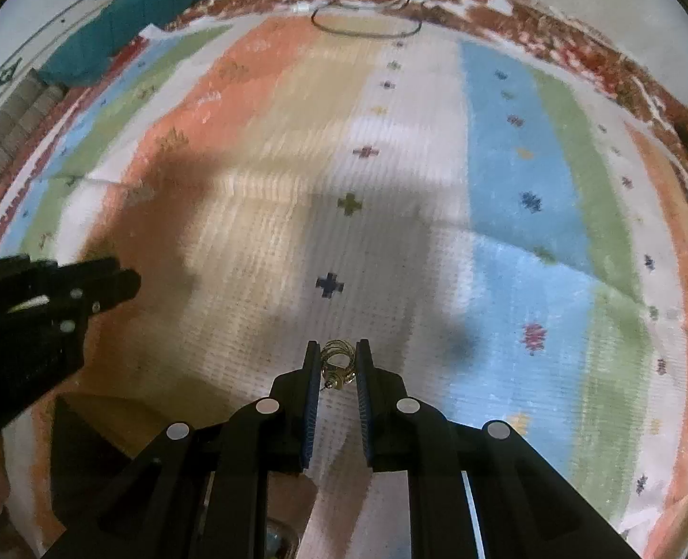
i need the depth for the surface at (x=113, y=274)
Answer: 4.7 inches.
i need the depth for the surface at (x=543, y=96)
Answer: 10.6 inches.
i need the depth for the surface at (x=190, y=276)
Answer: 7.1 inches.
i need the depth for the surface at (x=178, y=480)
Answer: 1.8 inches.
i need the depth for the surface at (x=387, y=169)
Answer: 8.1 inches.
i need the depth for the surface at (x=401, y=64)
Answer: 10.6 inches.
